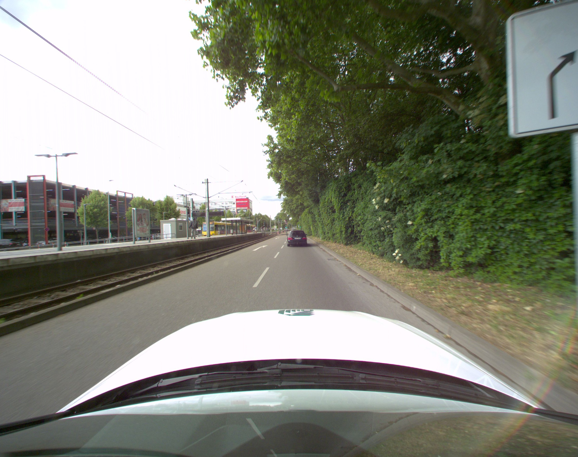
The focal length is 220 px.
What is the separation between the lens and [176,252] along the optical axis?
15354 mm

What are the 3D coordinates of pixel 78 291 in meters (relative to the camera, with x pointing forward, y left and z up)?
(6.72, 6.67, -1.96)

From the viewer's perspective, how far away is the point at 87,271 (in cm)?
891

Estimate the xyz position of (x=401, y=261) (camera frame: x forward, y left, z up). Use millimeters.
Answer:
(7043, -3537, -1112)

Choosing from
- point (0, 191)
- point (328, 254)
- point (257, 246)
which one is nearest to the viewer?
point (328, 254)

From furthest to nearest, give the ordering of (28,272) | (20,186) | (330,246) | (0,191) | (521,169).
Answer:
(0,191), (20,186), (330,246), (28,272), (521,169)

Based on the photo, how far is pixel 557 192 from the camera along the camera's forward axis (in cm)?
437

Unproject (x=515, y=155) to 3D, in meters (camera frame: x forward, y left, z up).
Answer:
(4.65, -4.78, 1.51)

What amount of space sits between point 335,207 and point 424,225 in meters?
9.12

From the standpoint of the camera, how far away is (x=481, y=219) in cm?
500

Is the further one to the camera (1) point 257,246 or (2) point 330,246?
(1) point 257,246

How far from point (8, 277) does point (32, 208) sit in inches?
1797

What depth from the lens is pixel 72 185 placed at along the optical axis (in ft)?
132

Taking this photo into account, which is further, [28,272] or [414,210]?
[28,272]

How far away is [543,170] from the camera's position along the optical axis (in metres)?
4.47

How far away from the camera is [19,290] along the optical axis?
6.69m

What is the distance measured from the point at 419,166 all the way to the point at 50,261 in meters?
11.9

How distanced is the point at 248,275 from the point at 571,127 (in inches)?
293

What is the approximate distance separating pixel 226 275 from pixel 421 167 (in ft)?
22.9

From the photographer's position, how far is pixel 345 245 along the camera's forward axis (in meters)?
15.0

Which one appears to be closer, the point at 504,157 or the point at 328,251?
the point at 504,157

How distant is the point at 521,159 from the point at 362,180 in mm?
6932

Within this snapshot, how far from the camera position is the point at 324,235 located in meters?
21.7
